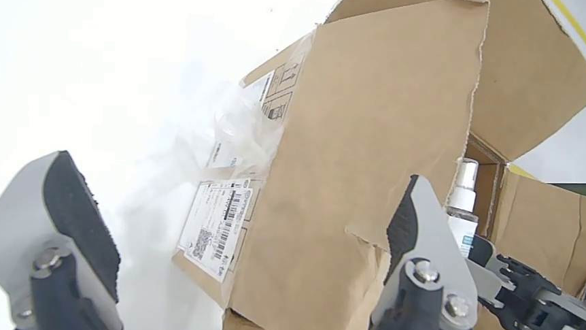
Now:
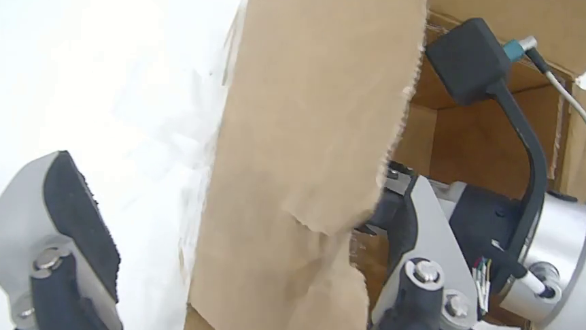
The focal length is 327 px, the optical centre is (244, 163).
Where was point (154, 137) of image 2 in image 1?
[166, 152]
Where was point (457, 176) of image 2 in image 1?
hidden
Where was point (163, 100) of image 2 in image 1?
[180, 119]
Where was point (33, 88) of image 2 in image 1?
[57, 83]
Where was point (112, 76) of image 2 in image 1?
[137, 88]
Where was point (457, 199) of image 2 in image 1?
hidden
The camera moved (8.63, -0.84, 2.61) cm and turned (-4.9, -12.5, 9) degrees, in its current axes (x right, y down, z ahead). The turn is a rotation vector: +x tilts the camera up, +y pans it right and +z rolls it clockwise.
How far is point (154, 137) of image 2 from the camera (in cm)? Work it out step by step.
In image 1: (166, 152)
Lens distortion: small
With the camera's turn undone = (166, 152) rotated by (4.9, 12.5, -9) degrees = (235, 131)
Shift in x = 235 - 154 = 81 px
Pixels from centre = 235 - 244 = -9 px
Depth = (focal length · move right - pixels from centre · move ahead) / shift = (327 · 8.63 - (-9) · 2.61) / 81 = (2822.01 - (-23.49)) / 81 = 2845.5 / 81 = 35.1 cm
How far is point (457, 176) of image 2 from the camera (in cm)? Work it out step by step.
In image 1: hidden, so can't triangulate
Depth by eye ≈ 37.7 cm
